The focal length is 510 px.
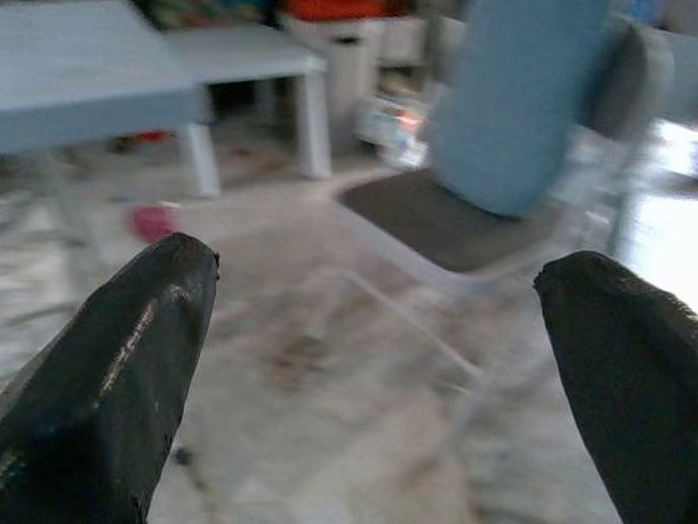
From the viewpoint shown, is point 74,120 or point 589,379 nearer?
point 589,379

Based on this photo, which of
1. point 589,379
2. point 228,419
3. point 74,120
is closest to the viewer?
point 589,379

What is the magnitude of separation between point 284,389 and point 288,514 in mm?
266

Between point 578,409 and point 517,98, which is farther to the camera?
point 517,98

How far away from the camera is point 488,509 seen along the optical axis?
88.0 centimetres

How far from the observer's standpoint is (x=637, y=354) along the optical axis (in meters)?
0.074

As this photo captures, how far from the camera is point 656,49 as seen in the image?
2.640 feet

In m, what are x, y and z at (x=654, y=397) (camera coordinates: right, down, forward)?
(0.042, 0.018, 0.070)

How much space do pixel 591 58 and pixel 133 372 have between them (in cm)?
91.6

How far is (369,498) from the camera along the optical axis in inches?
35.00

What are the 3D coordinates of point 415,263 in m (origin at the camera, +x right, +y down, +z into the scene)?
(0.106, 0.003, 0.807)

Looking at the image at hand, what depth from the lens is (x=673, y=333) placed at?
0.071 meters

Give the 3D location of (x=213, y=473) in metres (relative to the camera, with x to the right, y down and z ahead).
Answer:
(-0.246, 0.383, 0.917)

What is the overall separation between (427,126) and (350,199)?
0.249m

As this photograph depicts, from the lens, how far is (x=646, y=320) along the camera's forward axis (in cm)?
7.4

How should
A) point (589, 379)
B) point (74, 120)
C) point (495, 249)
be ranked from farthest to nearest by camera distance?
1. point (495, 249)
2. point (74, 120)
3. point (589, 379)

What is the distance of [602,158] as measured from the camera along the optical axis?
848 millimetres

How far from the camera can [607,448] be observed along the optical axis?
8.2 cm

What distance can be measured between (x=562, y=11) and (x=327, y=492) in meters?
0.903

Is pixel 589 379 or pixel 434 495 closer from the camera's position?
pixel 589 379

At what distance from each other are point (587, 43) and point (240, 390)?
0.909 metres

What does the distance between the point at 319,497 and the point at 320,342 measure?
0.376 m

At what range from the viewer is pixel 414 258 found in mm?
807
